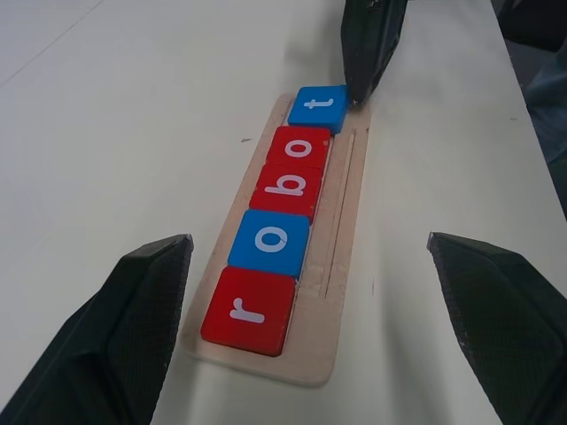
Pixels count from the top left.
[request] What is the depth separation between the spot at (291,243) and the spot at (322,181), the farther of the two (cm)? Just the number.
[reply] 2.7
[request] Who's closer to the camera, the letter blocks at (282,224) or the spot at (290,125)?
[reply] letter blocks at (282,224)
[request] Say the depth of the spot at (323,243). Report lengths in cm. Just the number.
[reply] 13.8
[request] Depth comparison between the spot at (479,356) and the spot at (315,106): which is farther?
[reply] spot at (315,106)
[request] what depth is the spot at (194,319) at
Report lengths in cm. Just the number.
[reply] 12.2
[request] What is the direct line distance between the letter blocks at (282,224) and the spot at (315,106) (cm)? Just the number.
[reply] 7.9
